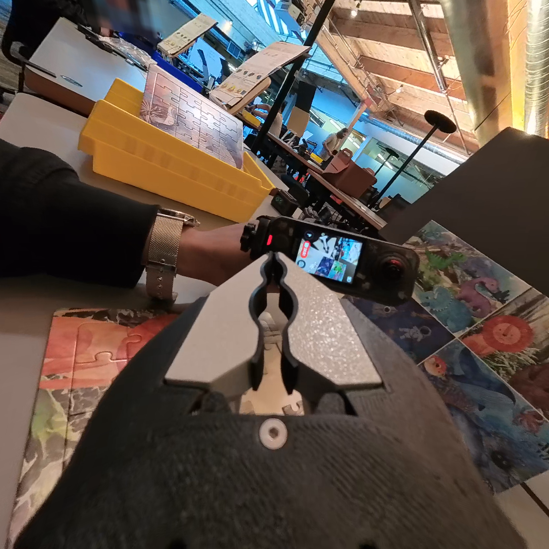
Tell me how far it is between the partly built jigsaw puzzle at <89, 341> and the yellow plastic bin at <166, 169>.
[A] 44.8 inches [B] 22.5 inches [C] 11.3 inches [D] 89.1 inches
[C] 11.3 inches
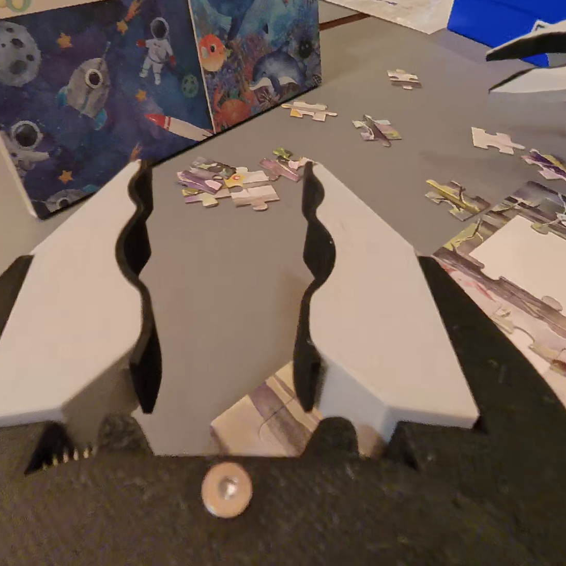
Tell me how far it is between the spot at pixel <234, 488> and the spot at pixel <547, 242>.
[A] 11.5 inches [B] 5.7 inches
[A] 11.5 inches
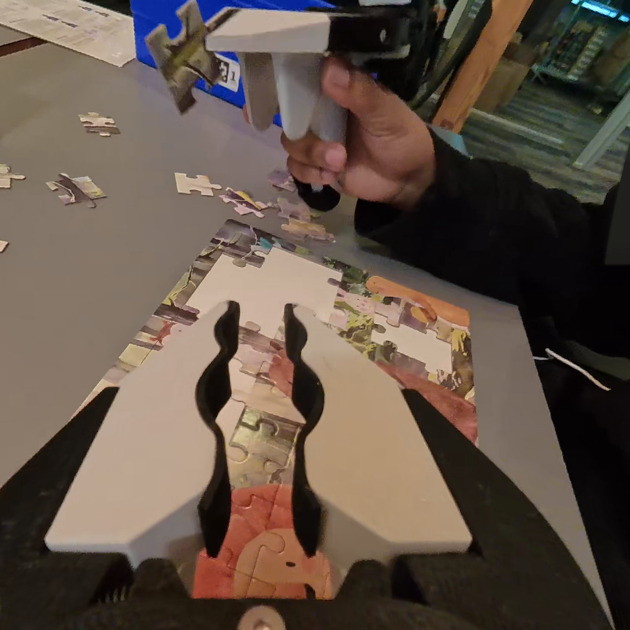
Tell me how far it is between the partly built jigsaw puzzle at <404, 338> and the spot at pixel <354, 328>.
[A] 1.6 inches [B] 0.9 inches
[A] 1.6 inches
